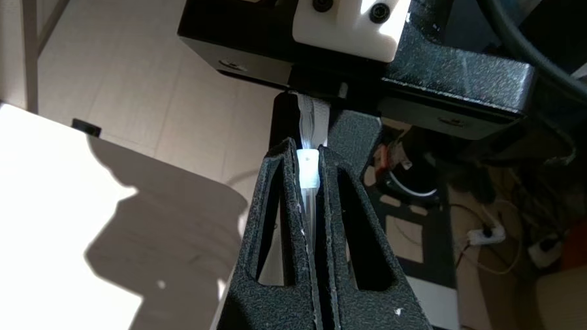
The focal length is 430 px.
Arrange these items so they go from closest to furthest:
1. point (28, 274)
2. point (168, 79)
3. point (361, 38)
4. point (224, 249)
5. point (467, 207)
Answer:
point (361, 38) < point (28, 274) < point (224, 249) < point (168, 79) < point (467, 207)

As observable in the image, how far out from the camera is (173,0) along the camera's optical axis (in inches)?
56.50

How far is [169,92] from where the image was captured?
4.144ft

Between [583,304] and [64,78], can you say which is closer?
[64,78]

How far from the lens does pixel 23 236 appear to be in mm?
267

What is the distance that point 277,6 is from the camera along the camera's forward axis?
0.443ft

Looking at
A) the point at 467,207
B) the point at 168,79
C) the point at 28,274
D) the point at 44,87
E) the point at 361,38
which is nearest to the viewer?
the point at 361,38

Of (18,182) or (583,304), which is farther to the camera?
(583,304)

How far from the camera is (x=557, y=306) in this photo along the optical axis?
154.9 centimetres

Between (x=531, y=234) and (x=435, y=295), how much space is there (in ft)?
5.123

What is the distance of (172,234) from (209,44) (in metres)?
0.209

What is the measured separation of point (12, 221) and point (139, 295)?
0.318 feet

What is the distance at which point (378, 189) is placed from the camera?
0.571 m

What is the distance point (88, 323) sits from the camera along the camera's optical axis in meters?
0.263

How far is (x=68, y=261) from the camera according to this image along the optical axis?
274 mm

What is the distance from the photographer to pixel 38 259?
0.266 m

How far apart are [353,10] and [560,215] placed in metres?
2.135

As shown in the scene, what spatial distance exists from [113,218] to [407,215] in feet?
1.280

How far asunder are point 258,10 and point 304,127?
0.040 m

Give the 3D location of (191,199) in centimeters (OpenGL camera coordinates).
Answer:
(-8.1, -2.8, -33.6)

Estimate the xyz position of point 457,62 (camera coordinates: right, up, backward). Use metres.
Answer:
(0.046, 0.029, -0.124)

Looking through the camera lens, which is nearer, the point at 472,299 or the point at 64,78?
the point at 64,78

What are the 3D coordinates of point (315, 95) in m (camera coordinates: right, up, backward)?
(0.007, 0.022, -0.135)
